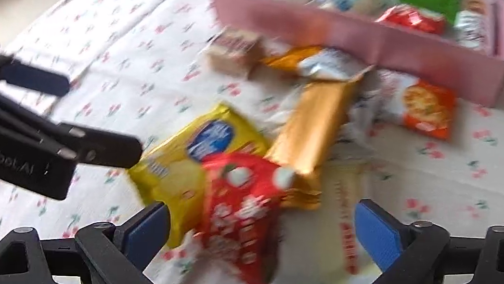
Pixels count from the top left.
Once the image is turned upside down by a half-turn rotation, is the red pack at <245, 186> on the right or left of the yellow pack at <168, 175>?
left

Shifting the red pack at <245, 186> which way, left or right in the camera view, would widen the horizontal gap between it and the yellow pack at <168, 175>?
right

